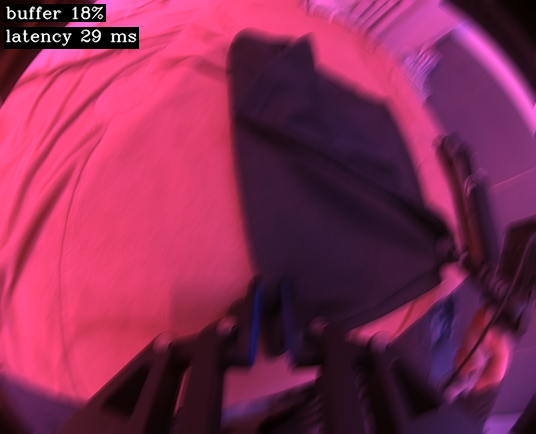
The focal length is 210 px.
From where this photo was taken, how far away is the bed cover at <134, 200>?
Depth: 99 mm.

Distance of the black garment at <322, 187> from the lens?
Close to 142 mm.

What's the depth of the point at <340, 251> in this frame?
Its depth is about 138 mm.

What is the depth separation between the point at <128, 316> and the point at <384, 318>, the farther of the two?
Something like 74 mm.

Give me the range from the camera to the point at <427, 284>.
I'd estimate 176 mm.

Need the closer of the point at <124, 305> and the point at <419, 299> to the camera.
The point at <124, 305>, I think.

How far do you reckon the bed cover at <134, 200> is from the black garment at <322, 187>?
My estimate is 123 mm.

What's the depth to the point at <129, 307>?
Approximately 85 mm.

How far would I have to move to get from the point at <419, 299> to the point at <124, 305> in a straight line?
They're about 274 mm apart.

